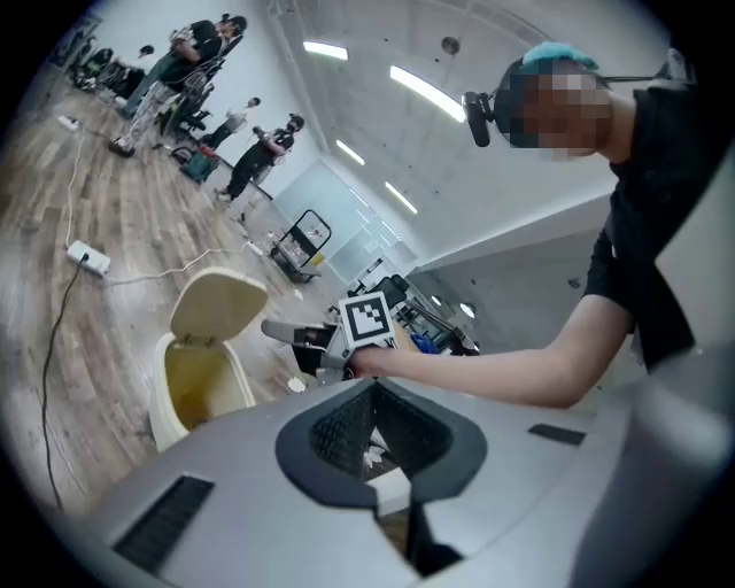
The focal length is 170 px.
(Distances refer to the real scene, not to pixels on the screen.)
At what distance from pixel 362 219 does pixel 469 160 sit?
3.730 metres

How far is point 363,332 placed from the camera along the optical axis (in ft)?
0.742

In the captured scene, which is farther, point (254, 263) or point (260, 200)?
point (260, 200)

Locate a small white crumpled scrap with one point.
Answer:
(376,456)

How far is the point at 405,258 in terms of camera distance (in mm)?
5750

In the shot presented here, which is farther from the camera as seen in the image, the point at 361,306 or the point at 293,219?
the point at 293,219

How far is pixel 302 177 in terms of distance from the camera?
5533 mm

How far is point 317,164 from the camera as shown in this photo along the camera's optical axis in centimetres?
553.0

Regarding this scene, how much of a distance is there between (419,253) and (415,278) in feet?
3.897

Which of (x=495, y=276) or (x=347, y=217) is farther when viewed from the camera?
(x=347, y=217)

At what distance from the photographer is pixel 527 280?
10.042 feet

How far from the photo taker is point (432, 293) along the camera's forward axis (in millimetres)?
6525

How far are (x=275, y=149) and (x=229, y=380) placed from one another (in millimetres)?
2875

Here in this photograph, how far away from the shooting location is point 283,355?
109.7 cm

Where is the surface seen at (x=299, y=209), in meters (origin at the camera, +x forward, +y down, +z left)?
(5.565, -2.943, 2.570)

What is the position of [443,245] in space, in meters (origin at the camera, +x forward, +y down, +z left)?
(5.596, -1.616, -2.496)

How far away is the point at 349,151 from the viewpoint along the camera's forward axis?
173.87 inches

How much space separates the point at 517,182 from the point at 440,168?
6.121 ft
